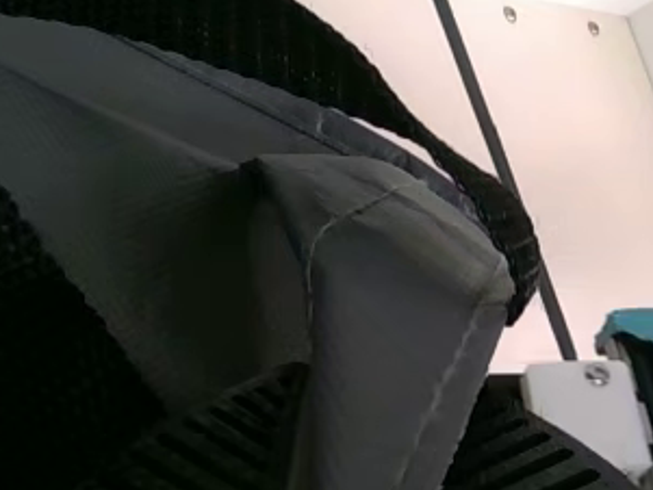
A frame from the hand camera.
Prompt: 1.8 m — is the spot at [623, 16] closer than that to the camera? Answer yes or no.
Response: Yes.

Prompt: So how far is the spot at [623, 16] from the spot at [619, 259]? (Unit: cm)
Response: 29.1 cm.

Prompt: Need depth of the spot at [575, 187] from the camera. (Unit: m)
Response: 0.667 m.

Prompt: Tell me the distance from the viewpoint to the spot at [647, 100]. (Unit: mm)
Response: 810 mm.

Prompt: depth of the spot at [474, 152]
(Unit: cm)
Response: 58.7 cm.

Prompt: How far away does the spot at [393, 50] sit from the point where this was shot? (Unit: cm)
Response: 57.0 cm.

